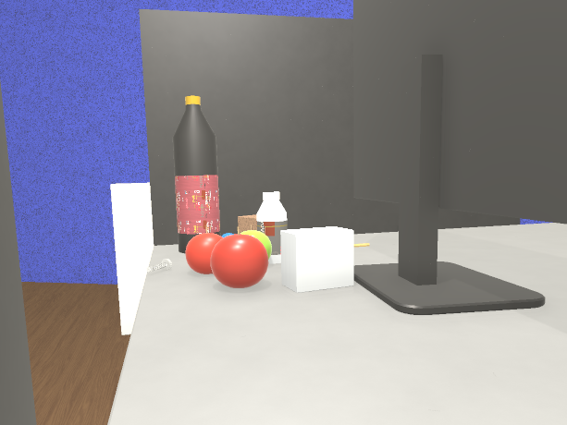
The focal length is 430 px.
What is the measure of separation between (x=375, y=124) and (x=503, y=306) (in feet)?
1.215

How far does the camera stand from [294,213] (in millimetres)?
1287

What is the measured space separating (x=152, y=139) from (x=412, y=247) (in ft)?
2.783

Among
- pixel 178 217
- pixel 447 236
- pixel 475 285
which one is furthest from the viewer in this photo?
pixel 447 236

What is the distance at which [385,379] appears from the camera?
12.08 inches

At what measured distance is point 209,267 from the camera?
63.6 cm

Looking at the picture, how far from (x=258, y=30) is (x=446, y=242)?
76.1 centimetres

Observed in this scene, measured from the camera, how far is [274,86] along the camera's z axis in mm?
1245

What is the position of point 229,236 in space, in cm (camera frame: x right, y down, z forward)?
(-7.1, 3.2, 56.3)

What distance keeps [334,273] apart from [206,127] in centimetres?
44.3

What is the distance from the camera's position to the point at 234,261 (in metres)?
0.537

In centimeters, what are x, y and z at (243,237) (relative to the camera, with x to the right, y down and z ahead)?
(-5.2, 3.3, 55.8)

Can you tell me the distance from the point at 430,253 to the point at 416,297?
77 millimetres

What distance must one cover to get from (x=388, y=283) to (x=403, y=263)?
0.130 feet

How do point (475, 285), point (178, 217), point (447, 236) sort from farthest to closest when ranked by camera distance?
1. point (447, 236)
2. point (178, 217)
3. point (475, 285)

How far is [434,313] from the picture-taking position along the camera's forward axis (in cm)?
44.9

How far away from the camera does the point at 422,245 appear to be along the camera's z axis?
0.530 metres

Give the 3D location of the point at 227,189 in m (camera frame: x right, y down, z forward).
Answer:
(-0.163, -0.064, 1.230)

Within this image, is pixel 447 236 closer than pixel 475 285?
No

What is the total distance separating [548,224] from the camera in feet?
3.986

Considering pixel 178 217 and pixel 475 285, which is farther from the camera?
pixel 178 217

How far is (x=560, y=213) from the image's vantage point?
1.150ft
